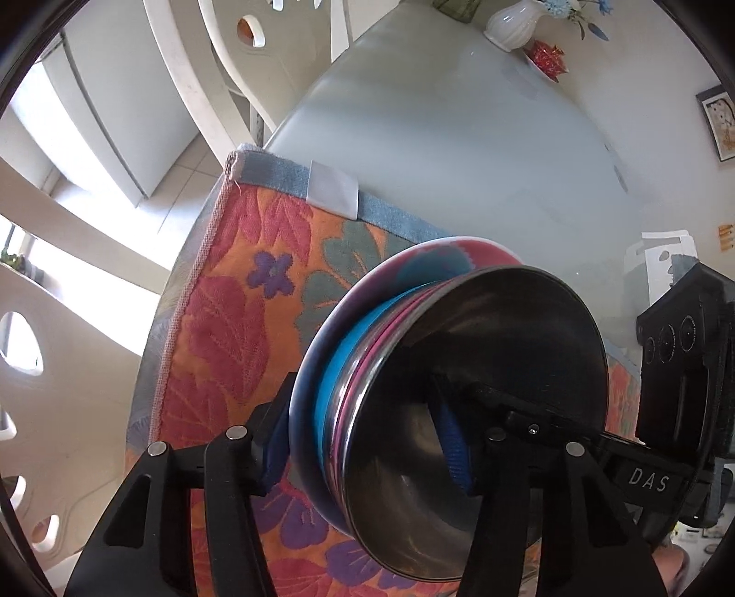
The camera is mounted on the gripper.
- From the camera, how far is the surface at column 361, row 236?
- Its depth is about 16.7cm.
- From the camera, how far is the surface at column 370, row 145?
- Its depth is about 19.0cm.
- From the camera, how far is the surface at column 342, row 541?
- Its depth is about 13.7cm.
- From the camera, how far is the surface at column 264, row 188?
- Its depth is about 15.1cm.
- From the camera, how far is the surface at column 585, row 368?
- Its depth is about 10.4cm.
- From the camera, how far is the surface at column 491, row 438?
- Its depth is about 7.1cm.
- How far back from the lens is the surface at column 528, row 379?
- It's about 12.6cm away.
